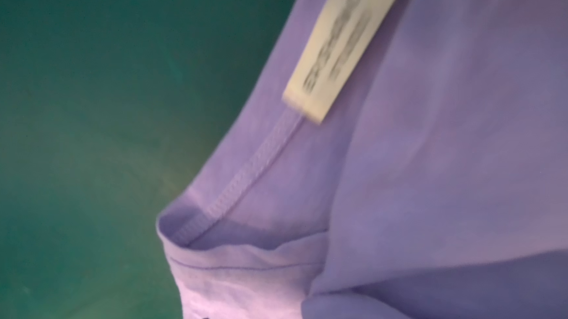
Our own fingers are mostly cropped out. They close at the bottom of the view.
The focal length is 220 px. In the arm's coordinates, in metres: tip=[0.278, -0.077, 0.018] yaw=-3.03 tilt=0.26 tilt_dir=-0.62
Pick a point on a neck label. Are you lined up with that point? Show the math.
Neck label: pixel (334, 53)
Spot straight below the gripper: (266, 302)
Error right in the image: about 0.023 m
Error up in the image: about 0.093 m
Image right, in the arm's axes = (cos(yaw), sin(yaw)) = (cos(-3.03), sin(-3.03)) = (-0.994, -0.111)
Image up, in the arm's axes = (-sin(yaw), cos(yaw)) = (0.111, -0.994)
Move = error right * image right + error up * image up = 0.023 * (-0.994, -0.111) + 0.093 * (0.111, -0.994) = (-0.013, -0.095) m
Goal = tip + move = (0.278, -0.077) + (-0.013, -0.095) = (0.265, -0.172) m
Length of the move = sqrt((-0.013)^2 + (-0.095)^2) = 0.096 m
Lined up (within 0.02 m)? 0.096 >= 0.02, so no
